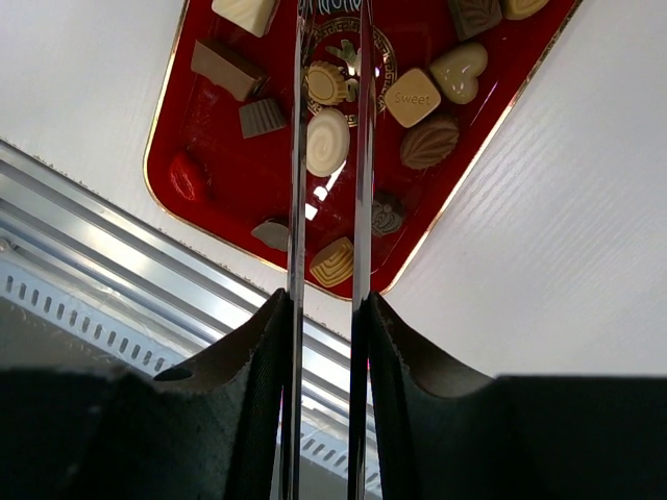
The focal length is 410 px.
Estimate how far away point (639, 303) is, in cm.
25.4
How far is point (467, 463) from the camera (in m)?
0.043
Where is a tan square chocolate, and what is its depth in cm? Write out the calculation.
Position in the image: (413, 98)
Edge pixels: (392, 114), (430, 82)
Size in the image = √((430 - 392)² + (114 - 82)²) = 50 px
True size ≈ 2.4 cm
Depth = focal length · true size / size in the image = 410 · 2.4 / 50 = 19.7 cm
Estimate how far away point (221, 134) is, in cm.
24.2
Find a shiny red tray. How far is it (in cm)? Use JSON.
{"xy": [237, 177], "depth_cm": 25.2}
